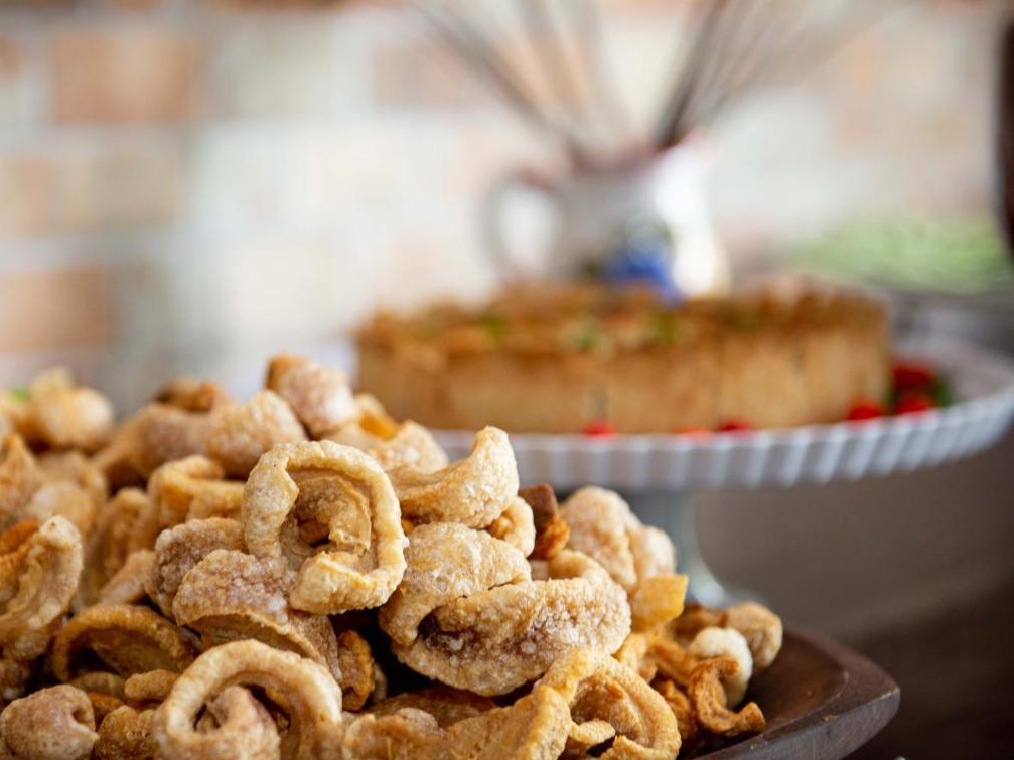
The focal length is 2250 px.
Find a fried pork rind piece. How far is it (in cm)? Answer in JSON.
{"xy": [456, 753], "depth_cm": 71.4}
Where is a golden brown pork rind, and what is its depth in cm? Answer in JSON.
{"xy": [517, 632], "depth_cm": 73.6}
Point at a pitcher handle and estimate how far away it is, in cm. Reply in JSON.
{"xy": [497, 218], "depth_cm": 148.7}
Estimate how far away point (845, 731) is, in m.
0.750
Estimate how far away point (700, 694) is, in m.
0.757
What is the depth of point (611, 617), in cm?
75.1
